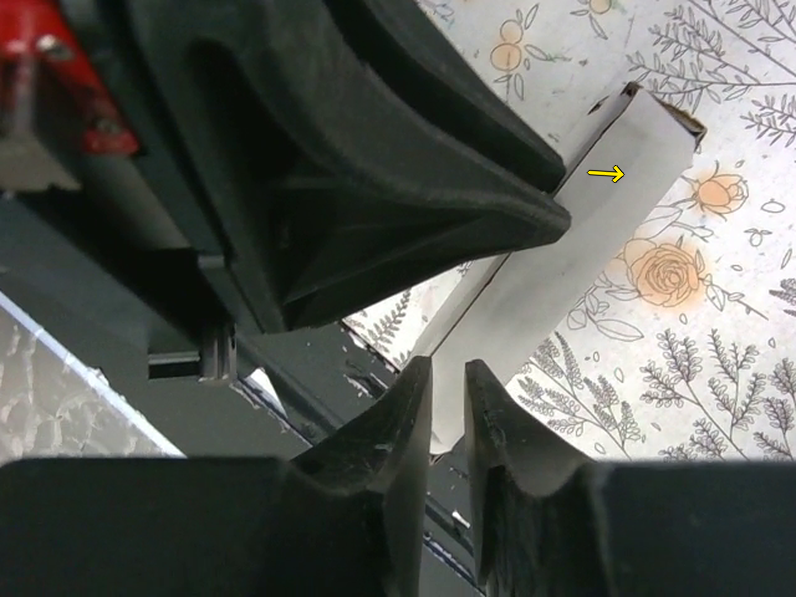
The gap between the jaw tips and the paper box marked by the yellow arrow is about 3 in.
